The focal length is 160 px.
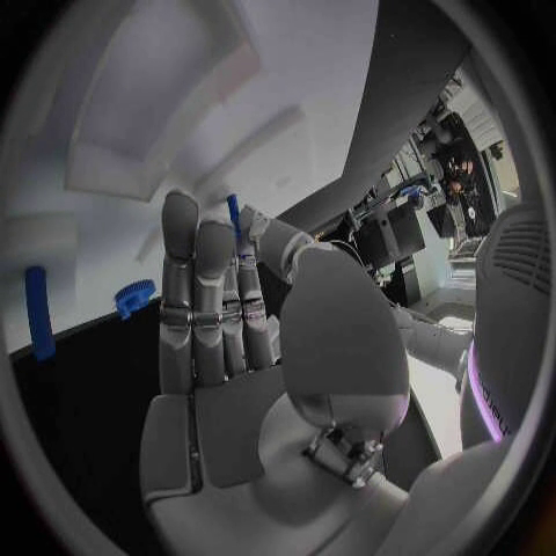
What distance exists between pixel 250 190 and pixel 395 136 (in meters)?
0.201

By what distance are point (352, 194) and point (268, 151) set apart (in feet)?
1.095

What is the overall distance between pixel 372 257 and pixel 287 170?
1.204 metres

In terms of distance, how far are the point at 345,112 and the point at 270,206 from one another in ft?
0.392

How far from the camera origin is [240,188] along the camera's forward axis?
0.116m

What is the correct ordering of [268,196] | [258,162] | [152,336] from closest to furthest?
[258,162], [268,196], [152,336]

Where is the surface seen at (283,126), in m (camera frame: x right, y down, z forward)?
(0.006, -0.073, 0.078)

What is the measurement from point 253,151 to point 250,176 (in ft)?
0.079

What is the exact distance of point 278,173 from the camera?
0.124m

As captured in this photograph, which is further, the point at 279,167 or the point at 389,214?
the point at 389,214

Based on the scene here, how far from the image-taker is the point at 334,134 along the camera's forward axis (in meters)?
0.102

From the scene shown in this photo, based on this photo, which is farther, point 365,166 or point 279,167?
point 365,166

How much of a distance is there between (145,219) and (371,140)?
23.2 cm

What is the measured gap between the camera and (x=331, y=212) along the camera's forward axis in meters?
0.445

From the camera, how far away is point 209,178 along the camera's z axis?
89 mm

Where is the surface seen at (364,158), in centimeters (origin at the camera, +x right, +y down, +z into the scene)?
(12.9, -13.6, 17.5)

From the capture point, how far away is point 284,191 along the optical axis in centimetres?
16.3

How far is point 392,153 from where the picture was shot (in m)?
0.184

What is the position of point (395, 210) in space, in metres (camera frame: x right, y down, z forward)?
(0.871, -0.383, 0.874)

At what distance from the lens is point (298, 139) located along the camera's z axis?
0.094 metres

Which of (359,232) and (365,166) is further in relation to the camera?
(359,232)

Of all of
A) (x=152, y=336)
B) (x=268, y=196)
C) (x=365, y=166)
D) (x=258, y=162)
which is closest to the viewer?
(x=258, y=162)

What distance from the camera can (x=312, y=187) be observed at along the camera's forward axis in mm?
189
